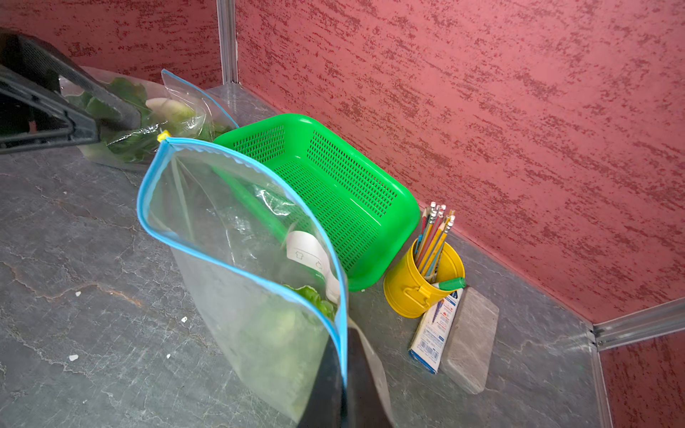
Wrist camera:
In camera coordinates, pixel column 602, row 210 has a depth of 450 mm.
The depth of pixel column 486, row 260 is 577 mm.
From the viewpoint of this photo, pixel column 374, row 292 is 450 mm away.
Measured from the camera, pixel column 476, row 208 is 574 mm away.
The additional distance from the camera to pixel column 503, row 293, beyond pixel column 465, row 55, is 92 mm.
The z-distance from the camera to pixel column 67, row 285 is 334 mm.
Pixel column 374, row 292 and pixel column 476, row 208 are 326 mm apart.
